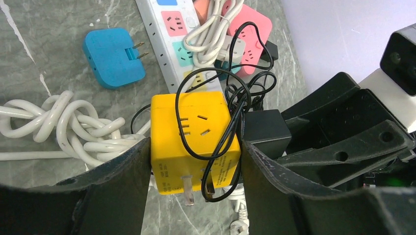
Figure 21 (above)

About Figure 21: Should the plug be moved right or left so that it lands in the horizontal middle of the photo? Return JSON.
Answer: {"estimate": "right"}
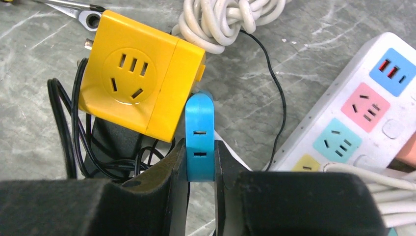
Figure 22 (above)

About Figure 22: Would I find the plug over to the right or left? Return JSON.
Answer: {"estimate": "left"}
